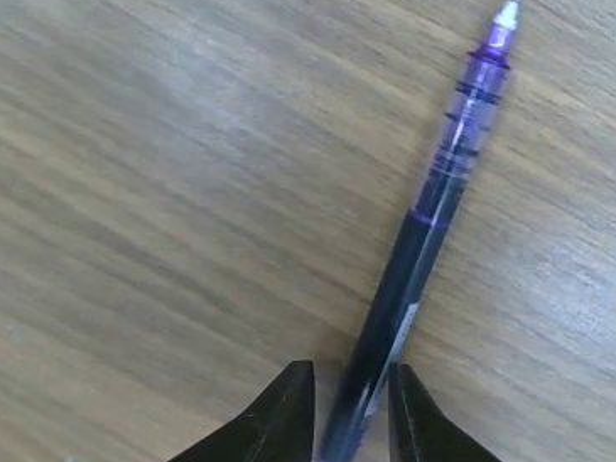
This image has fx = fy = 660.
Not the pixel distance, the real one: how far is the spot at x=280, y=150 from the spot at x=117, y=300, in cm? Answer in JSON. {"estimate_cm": 5.4}
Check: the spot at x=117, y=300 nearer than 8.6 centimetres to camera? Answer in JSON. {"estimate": false}
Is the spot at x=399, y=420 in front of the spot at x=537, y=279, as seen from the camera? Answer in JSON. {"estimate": true}
